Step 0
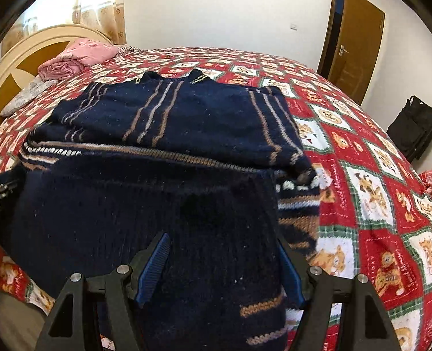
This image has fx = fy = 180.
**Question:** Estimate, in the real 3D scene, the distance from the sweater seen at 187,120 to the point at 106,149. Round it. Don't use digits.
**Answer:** Ten centimetres

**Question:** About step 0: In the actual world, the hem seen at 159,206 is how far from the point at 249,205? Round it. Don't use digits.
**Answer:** Seven centimetres

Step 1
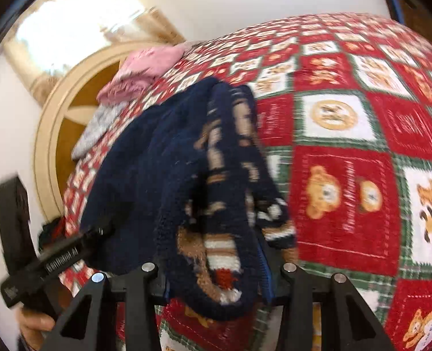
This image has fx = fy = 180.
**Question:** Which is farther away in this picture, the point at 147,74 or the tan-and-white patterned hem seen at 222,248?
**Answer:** The point at 147,74

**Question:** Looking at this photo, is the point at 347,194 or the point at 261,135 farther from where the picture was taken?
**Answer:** The point at 261,135

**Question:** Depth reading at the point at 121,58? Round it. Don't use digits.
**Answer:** One hundred three centimetres

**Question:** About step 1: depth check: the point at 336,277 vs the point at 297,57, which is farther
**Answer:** The point at 297,57

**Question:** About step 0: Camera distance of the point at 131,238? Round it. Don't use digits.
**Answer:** Eleven centimetres

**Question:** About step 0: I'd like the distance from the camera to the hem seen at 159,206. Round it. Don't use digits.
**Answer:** Twelve centimetres

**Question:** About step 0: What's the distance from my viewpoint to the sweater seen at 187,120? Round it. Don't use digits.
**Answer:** Seventeen centimetres

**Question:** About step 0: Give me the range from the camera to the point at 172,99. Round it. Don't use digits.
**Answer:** Twenty-one centimetres

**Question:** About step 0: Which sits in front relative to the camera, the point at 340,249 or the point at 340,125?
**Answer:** The point at 340,249

